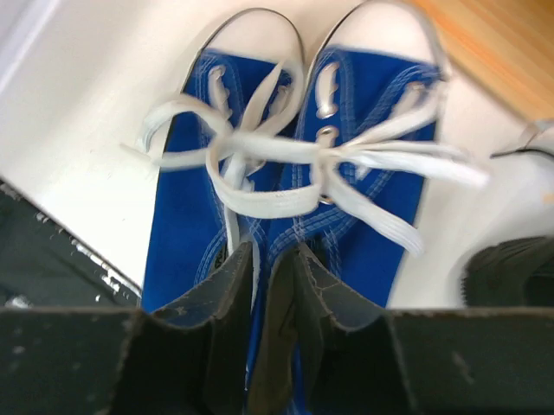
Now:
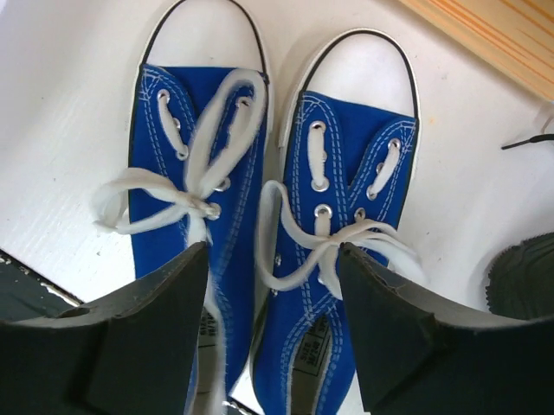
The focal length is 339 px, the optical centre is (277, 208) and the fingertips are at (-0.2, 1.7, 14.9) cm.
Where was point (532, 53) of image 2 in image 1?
[520, 79]
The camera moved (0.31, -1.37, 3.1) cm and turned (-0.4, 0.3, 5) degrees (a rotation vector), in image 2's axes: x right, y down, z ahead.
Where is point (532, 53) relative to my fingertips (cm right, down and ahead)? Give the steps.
Match in image 1: (520, 79)
Lens distortion: small
Corrected for the turn = (520, 79) rotated by (0.4, -0.3, -5) degrees = (506, 56)
Disparity in x = 506 - 532 = -26 px
Pixels from centre = 506 - 277 = 229 px
Depth = (focal length * move right - pixels from centre * move ahead) / disparity = (339 * 0.31 - 229 * 3.1) / (-26) = (105.09 - 709.9) / (-26) = -604.81 / (-26) = 23.3 cm
Right of the camera ≈ 17.8 cm
Down from the camera ≈ -10.8 cm
Offset = (right, down, depth) - fingertips = (17.8, -10.8, 23.3) - (-0.2, 1.7, 14.9) = (18.0, -12.5, 8.4) cm
Between the fingers? no
